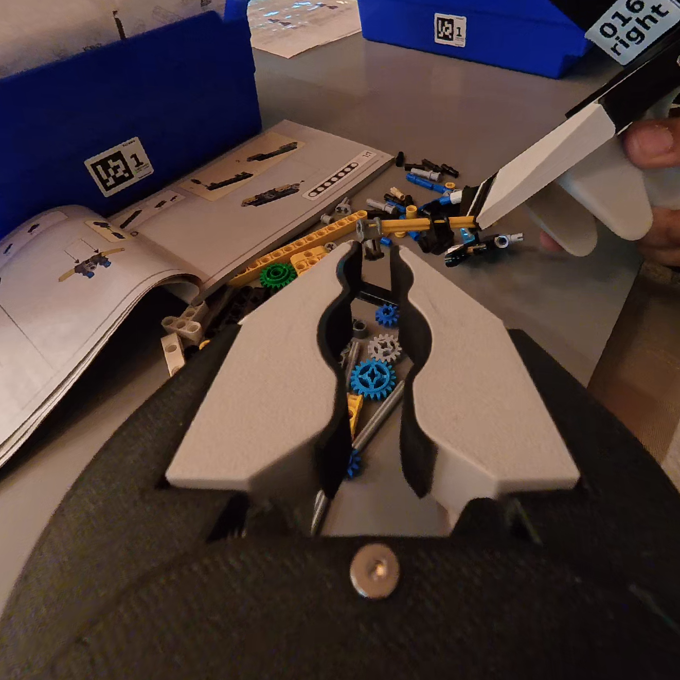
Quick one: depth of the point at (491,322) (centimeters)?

Around 9.4 centimeters.

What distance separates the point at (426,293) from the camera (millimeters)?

Around 104 millimeters.

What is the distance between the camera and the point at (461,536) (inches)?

Around 2.3 inches.

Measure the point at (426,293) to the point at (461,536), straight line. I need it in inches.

Around 2.4 inches.

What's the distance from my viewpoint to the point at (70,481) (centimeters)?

Around 20.1 centimeters.

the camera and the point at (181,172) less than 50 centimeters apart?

Yes.

